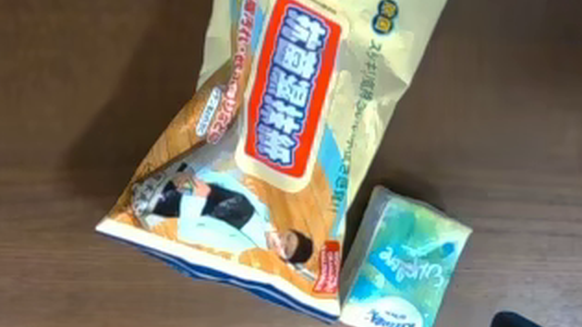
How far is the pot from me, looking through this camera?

There isn't a pot in this view.

Distance of the teal pack from the lens?

0.335 m

does the camera sit more than 0.2 m from point (x=579, y=41)

yep

Tell me the distance from the camera to point (x=496, y=26).

0.360 m

